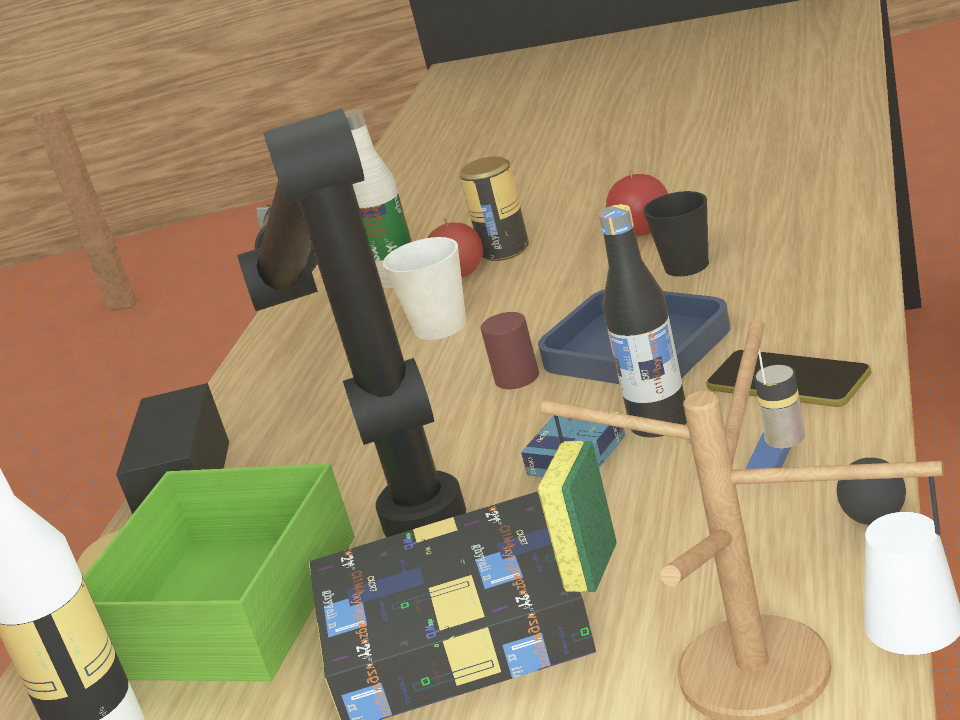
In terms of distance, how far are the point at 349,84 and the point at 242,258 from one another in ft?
9.02

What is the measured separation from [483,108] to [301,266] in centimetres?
109.8

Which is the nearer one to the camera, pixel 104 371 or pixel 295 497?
pixel 295 497

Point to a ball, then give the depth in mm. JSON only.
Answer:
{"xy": [870, 495], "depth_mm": 1233}

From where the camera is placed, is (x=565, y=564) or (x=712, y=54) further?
(x=712, y=54)

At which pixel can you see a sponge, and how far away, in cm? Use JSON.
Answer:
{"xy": [577, 516], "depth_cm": 104.7}

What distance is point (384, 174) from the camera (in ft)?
6.21

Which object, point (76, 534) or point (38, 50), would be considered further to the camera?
point (38, 50)

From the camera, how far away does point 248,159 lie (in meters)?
4.28

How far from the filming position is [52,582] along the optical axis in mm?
1163

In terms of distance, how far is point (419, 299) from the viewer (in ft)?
5.74

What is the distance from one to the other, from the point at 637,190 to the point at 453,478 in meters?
0.58

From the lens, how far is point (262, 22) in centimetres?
411.6

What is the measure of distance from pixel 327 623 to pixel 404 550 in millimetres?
104

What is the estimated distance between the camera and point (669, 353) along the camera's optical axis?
1.44 m

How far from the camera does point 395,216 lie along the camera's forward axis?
191.2 centimetres

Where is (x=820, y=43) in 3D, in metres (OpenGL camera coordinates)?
(0.546, 0.508, -2.400)

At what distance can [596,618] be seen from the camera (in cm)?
124.4

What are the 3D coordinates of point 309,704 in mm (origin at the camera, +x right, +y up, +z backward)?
(-141, -284, -1234)
